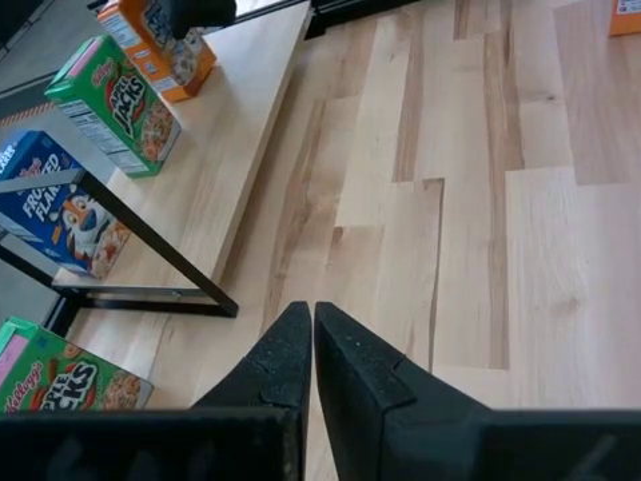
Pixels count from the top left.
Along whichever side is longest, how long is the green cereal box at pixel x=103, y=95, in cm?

12.5cm

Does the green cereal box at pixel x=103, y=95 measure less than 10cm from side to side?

Yes

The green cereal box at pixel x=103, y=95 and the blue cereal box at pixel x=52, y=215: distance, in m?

0.125m

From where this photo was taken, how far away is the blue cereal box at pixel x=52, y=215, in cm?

35.0cm

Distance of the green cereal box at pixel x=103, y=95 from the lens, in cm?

39.6cm

